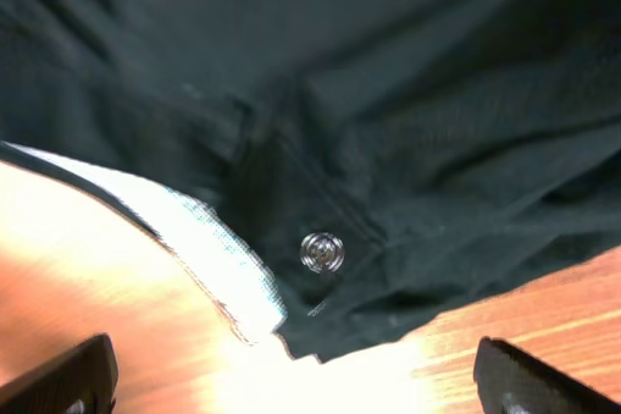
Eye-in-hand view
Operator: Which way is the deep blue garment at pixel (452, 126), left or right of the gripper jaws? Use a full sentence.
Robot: Compared with the jaws, the deep blue garment at pixel (452, 126) is off to the right.
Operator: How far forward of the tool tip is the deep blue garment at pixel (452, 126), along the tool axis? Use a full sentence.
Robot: The gripper's remaining advance to be level with the deep blue garment at pixel (452, 126) is 10.5 cm.
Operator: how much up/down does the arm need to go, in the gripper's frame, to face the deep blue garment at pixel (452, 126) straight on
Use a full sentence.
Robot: Viewed through the wrist-mounted camera, the deep blue garment at pixel (452, 126) is displaced vertically from the gripper's boresight by 3.2 cm up.
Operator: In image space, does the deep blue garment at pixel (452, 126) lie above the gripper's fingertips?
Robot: Yes.
